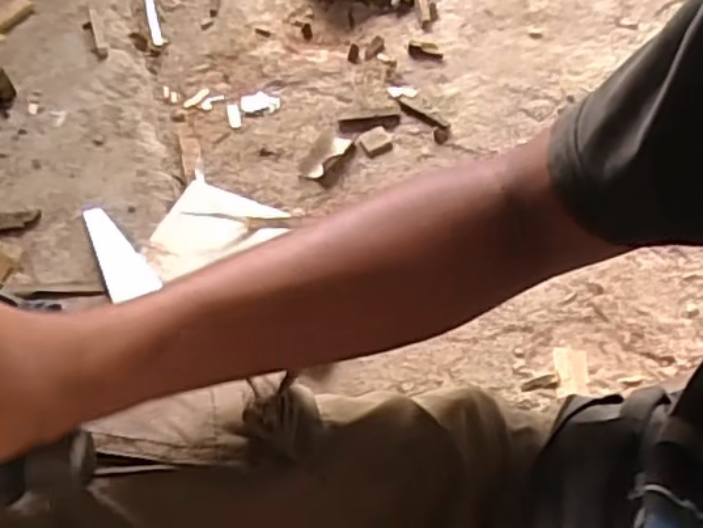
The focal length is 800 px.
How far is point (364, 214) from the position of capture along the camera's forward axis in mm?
384

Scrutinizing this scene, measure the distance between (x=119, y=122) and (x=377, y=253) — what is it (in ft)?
3.656

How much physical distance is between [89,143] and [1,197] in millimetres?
165

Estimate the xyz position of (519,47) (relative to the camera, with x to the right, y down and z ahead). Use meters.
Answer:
(0.312, -0.401, 1.474)

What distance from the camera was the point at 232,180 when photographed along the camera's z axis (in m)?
1.328

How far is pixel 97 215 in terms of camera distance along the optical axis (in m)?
1.238

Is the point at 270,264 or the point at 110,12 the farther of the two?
the point at 110,12

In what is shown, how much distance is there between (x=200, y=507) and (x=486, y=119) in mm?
1121

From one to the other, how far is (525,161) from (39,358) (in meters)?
0.254

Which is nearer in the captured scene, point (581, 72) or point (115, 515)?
point (115, 515)

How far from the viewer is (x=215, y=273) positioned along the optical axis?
341 mm

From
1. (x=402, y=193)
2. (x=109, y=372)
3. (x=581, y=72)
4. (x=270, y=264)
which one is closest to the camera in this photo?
(x=109, y=372)

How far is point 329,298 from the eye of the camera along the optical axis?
0.363m

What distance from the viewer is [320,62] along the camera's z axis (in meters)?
1.512

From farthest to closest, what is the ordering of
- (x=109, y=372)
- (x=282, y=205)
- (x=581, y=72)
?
(x=581, y=72) → (x=282, y=205) → (x=109, y=372)

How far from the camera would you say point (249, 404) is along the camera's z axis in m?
0.398

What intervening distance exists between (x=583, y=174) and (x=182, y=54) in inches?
50.62

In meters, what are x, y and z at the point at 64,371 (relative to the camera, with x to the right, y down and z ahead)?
(-0.100, 0.038, 0.282)

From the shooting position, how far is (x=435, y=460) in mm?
404

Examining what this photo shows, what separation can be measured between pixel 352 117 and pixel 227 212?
0.306 metres

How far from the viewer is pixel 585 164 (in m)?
0.355

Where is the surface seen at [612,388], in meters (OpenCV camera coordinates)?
(0.363, 0.173, 1.096)
